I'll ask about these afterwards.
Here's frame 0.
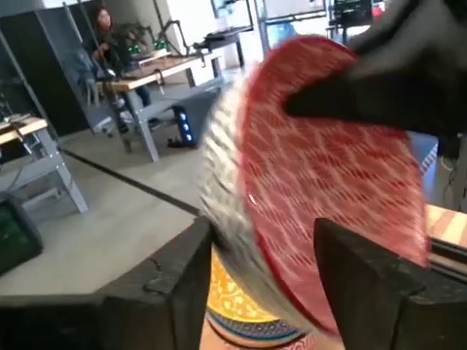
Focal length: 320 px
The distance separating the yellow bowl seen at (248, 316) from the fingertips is 0.16 meters.
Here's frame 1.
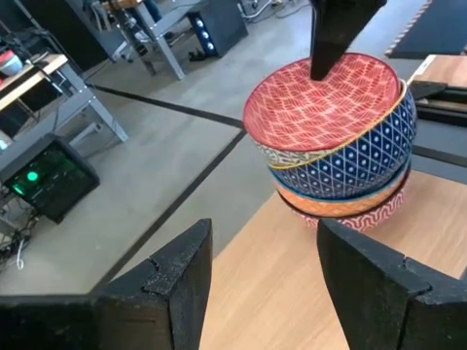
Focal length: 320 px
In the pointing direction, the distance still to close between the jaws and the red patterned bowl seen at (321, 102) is 0.16 meters.
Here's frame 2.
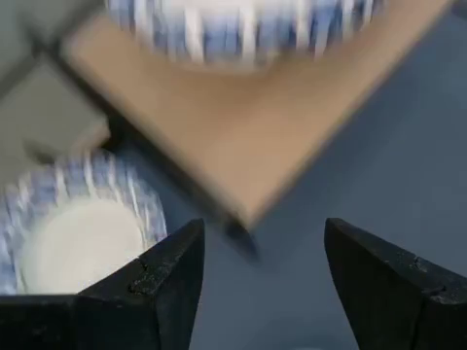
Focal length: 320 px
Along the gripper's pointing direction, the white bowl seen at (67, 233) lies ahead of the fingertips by 0.21 meters.
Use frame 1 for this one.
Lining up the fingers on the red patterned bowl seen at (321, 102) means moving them 0.06 meters right and 0.03 meters up.
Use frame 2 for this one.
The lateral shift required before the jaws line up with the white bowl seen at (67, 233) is 0.20 meters left.
